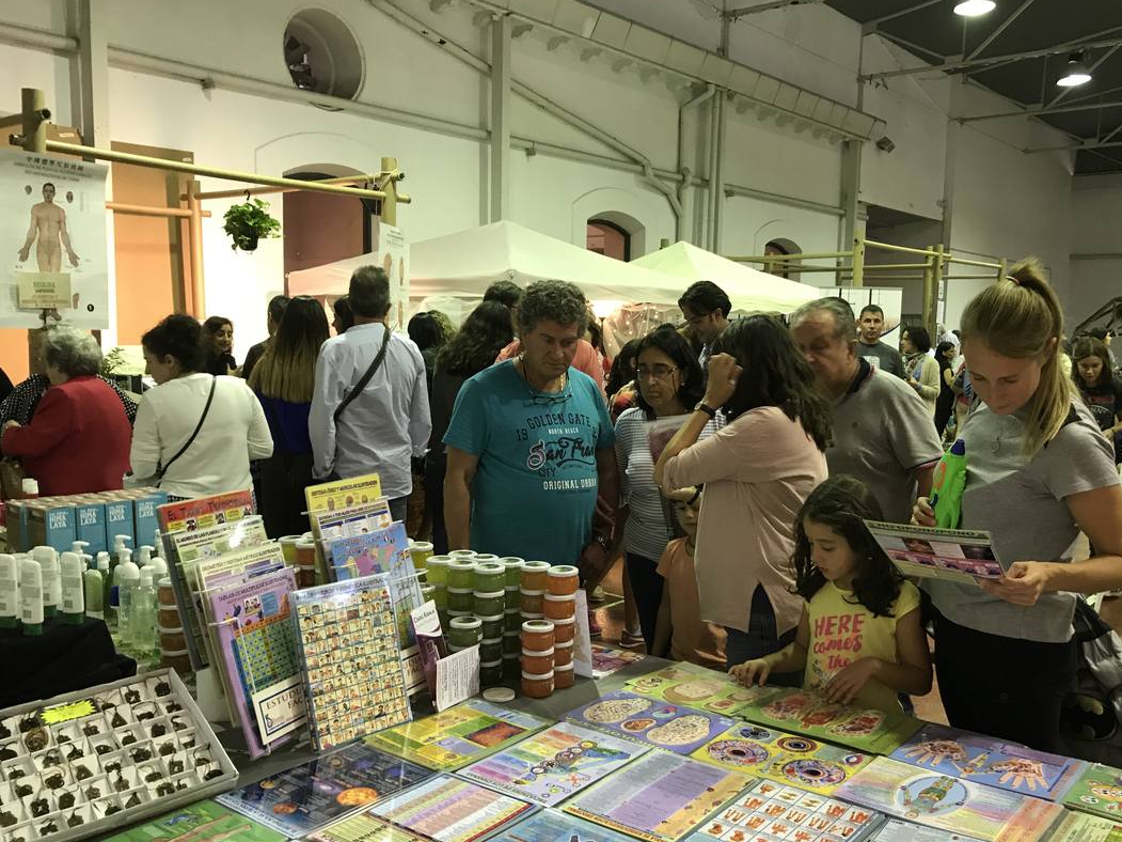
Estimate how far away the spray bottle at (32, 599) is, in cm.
174.1
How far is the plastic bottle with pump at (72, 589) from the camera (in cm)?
179.6
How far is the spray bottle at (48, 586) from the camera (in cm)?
177.9
